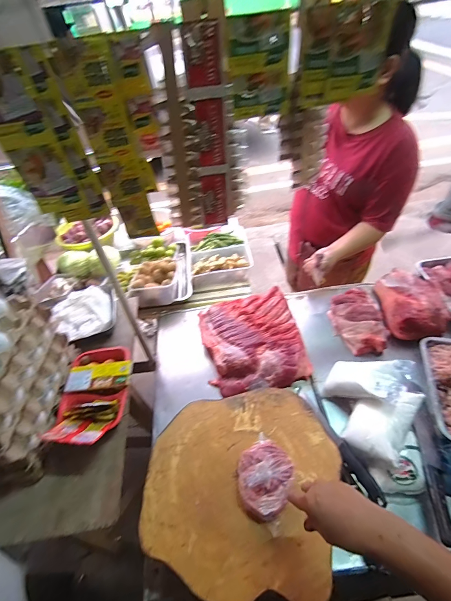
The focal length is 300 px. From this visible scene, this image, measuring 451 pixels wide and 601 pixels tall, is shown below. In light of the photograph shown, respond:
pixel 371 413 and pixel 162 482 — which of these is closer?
pixel 162 482

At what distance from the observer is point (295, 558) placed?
1.746 ft

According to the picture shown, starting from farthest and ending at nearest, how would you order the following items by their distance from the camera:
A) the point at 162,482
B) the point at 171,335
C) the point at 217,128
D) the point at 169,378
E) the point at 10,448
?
the point at 171,335 → the point at 169,378 → the point at 162,482 → the point at 10,448 → the point at 217,128

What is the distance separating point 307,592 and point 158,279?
0.938 m

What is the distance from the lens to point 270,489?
58.3 centimetres

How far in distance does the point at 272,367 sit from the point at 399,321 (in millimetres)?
423

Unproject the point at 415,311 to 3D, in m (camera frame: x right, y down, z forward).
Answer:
(0.571, 0.034, 0.895)

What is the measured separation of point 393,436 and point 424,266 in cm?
73.5

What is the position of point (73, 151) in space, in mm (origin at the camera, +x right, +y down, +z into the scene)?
(-244, -240, 477)

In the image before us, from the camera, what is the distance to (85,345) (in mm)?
797

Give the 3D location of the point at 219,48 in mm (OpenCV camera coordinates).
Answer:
(-8, -352, 414)

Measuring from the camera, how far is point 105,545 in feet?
3.252

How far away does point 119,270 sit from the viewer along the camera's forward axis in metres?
1.259

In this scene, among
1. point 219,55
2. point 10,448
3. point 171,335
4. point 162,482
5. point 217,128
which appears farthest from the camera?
point 171,335

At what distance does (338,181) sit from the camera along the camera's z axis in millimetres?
966

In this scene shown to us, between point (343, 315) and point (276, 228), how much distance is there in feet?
5.725

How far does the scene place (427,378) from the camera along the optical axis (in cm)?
80.2

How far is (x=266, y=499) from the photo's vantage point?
0.575 meters

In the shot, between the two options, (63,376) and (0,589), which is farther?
(63,376)

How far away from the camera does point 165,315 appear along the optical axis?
1.083m

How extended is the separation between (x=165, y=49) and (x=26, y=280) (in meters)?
0.933

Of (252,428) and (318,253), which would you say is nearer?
(252,428)

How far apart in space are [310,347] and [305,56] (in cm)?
74.7
